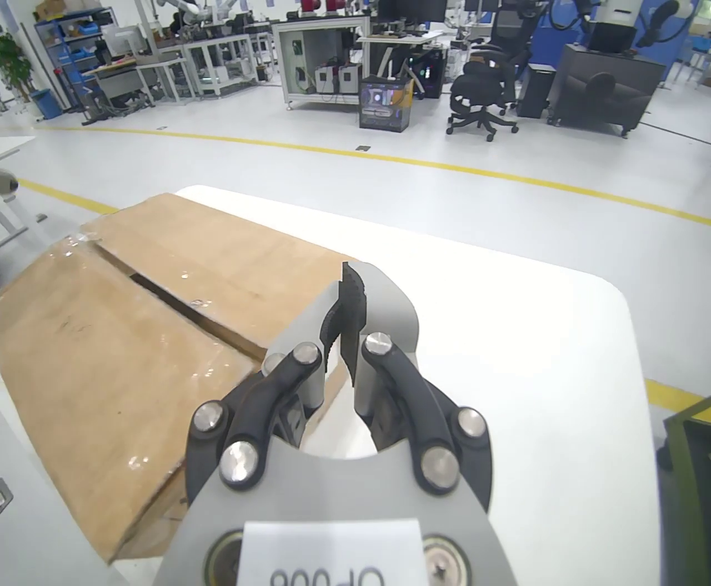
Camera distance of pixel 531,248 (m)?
1.37 m from the camera.

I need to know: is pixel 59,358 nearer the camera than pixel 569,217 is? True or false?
true

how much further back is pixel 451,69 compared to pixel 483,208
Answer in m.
Pixel 451,69 sits 1.86 m further back.

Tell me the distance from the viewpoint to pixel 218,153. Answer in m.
Estimated at 2.51 m.

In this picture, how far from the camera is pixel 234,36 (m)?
That's 3.87 m.

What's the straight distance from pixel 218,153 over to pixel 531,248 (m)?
They're about 2.70 m apart.

